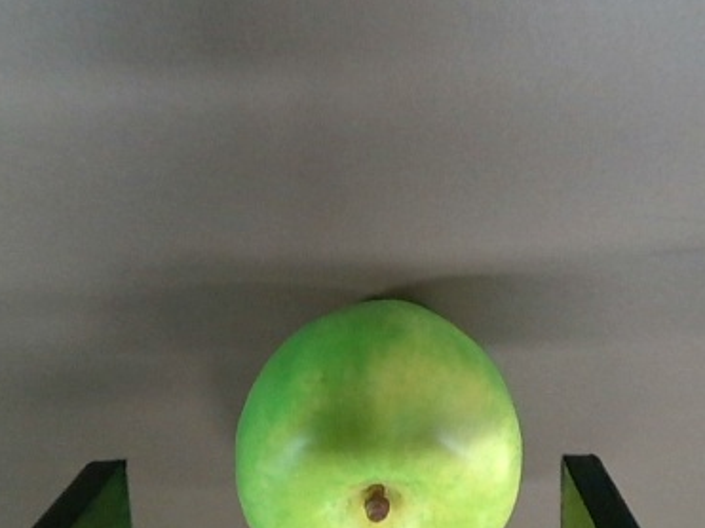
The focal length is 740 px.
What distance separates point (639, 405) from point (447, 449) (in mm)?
96

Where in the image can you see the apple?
[377,449]

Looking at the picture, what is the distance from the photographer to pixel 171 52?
215 millimetres

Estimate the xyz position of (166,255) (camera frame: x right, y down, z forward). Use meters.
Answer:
(-0.060, -0.003, 0.243)

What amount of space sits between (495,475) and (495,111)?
0.334 feet

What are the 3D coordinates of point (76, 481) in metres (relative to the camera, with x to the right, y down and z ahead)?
(-0.052, 0.041, 0.144)

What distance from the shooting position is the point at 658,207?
0.22 m

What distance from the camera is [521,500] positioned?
0.27 m

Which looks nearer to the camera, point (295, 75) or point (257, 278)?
point (295, 75)

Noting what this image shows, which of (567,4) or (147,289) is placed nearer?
(567,4)

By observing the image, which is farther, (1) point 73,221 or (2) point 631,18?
(1) point 73,221

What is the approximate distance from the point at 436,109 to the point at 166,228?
9.4 centimetres

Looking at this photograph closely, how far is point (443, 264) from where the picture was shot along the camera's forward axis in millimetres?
235

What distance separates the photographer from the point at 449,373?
0.651 ft

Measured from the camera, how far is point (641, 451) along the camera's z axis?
257 mm

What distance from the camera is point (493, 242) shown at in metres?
0.23

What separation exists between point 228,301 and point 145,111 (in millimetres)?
67

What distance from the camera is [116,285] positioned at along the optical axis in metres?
0.25
